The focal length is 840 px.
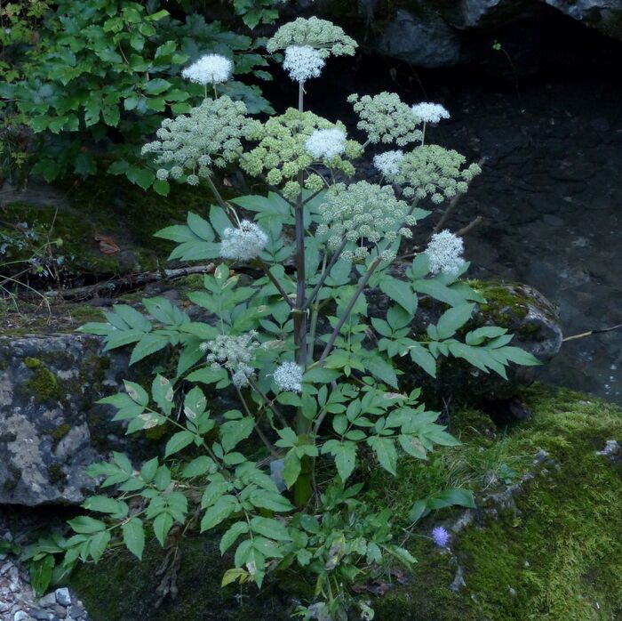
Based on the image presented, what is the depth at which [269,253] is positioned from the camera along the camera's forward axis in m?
3.03

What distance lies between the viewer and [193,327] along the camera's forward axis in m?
2.75

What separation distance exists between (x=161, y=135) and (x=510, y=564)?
180cm

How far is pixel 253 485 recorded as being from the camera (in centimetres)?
245

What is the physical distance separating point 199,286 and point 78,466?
1.14m

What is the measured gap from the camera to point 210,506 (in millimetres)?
2395

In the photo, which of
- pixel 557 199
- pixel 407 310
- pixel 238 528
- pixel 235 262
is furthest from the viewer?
pixel 557 199

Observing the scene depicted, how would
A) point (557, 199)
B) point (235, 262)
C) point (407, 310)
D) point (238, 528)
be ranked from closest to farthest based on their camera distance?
point (238, 528)
point (407, 310)
point (235, 262)
point (557, 199)

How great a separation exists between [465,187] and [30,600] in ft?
6.52

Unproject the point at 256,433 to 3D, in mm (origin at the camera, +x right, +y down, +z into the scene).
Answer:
(-208, 468, 3205)

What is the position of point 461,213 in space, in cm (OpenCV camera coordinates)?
(104, -67, 585)

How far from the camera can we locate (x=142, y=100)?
12.9 feet

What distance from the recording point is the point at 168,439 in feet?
10.4

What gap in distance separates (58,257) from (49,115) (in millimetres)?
691

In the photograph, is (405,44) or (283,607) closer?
(283,607)

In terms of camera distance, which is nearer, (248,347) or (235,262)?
(248,347)

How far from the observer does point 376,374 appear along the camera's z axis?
2.76m

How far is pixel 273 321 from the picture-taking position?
126 inches

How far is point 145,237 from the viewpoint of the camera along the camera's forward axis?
169 inches

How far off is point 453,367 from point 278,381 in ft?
3.94

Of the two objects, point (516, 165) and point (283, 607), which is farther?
point (516, 165)

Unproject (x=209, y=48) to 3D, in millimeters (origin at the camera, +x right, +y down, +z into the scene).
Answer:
(-543, -1397, 4504)

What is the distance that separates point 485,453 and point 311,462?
0.79 m
